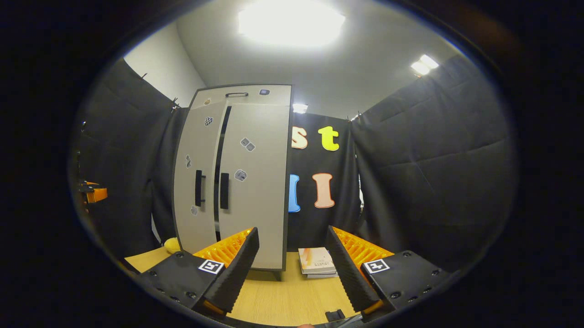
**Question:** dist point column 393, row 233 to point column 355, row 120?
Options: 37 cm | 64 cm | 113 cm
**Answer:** 113 cm

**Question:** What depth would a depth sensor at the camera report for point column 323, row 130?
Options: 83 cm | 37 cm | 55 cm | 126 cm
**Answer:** 126 cm

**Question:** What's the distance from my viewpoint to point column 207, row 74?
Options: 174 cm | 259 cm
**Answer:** 174 cm

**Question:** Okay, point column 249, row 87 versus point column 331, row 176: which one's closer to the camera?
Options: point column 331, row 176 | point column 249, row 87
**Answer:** point column 249, row 87

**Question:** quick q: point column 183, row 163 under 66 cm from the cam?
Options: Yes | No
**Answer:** Yes

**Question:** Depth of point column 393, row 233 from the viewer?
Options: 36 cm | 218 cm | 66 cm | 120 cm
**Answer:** 66 cm

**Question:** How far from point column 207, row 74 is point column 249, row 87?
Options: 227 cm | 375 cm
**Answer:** 227 cm

